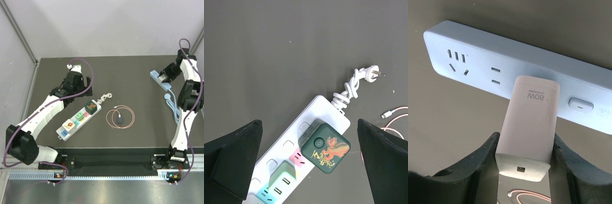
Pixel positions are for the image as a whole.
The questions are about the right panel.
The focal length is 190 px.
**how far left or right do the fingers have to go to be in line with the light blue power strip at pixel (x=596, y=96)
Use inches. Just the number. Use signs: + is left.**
-2

